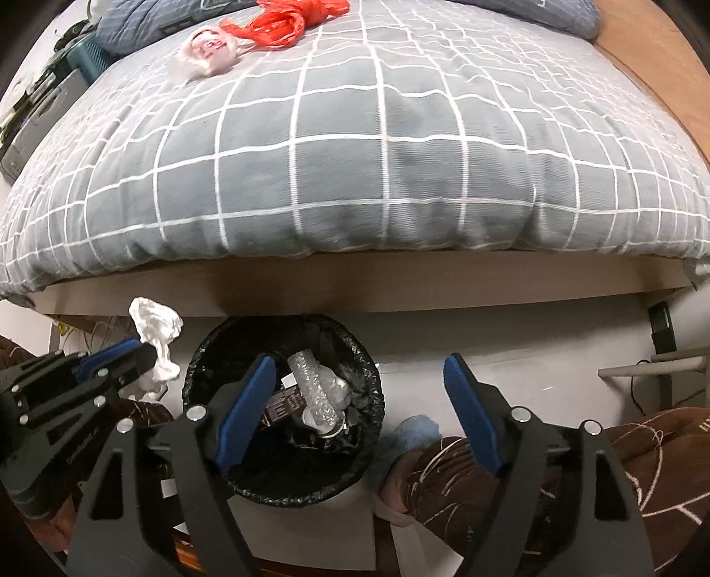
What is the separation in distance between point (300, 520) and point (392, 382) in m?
0.414

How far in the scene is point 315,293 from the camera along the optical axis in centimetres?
28.5

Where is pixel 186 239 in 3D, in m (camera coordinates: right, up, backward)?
(-0.113, 0.032, -0.147)

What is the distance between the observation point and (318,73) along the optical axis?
0.440 feet

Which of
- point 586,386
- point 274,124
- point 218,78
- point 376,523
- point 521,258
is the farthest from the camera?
point 586,386

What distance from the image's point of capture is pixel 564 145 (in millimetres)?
133

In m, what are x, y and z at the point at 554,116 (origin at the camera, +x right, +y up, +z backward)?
(0.151, 0.136, -0.142)

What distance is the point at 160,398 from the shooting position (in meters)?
0.538

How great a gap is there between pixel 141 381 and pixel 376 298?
245mm

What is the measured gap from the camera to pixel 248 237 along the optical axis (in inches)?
5.82

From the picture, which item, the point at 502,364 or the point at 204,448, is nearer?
the point at 204,448

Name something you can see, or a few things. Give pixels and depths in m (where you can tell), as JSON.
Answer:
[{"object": "red plastic bag", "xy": [289, 19]}, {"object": "white-pink bag", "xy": [206, 48]}, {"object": "bin", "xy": [375, 391], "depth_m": 0.316}, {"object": "black charger", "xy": [661, 328]}, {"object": "brown wrapper", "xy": [284, 406], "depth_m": 0.404}, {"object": "wad", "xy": [155, 328], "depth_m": 0.143}]

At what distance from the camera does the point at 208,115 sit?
12.9 centimetres

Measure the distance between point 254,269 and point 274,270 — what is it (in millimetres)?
18

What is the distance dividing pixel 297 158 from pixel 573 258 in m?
0.275

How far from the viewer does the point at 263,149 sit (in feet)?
0.420

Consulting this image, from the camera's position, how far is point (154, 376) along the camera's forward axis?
131 millimetres

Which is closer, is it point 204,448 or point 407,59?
point 204,448
